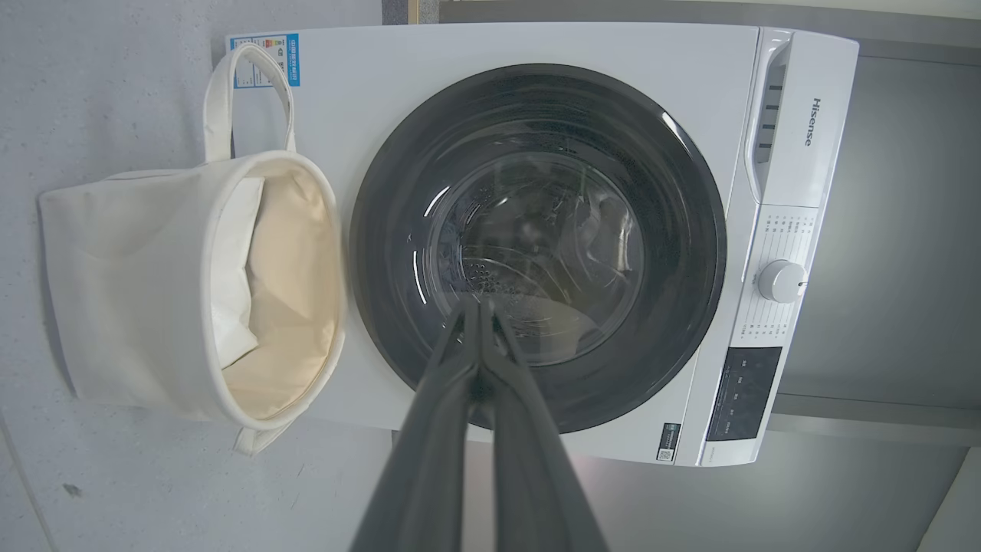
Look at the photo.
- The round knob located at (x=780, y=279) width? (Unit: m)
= 0.049
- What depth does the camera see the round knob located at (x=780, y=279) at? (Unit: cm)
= 46.1
